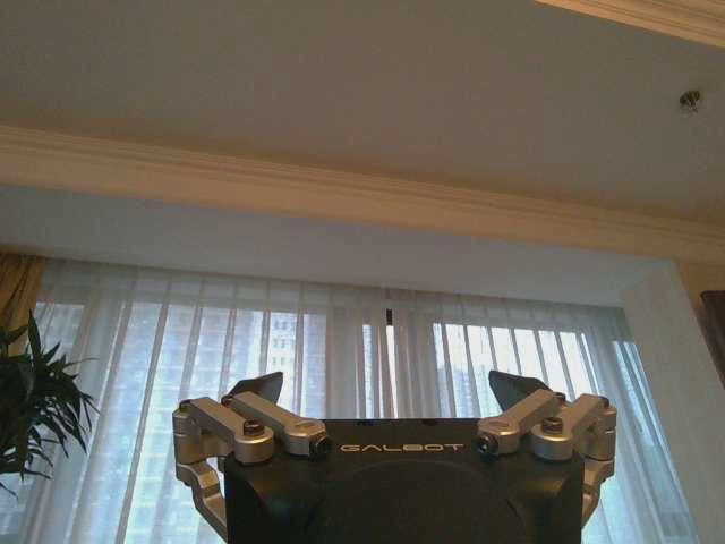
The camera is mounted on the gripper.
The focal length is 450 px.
the spot at x=313, y=23 depth value:
4.4 feet
d(the spot at x=471, y=207, the spot at x=156, y=107):
4.5 feet
the spot at x=718, y=142 vs the spot at x=552, y=345 farther:
the spot at x=552, y=345
the spot at x=552, y=345 to the spot at x=266, y=130 dist:
7.3 feet
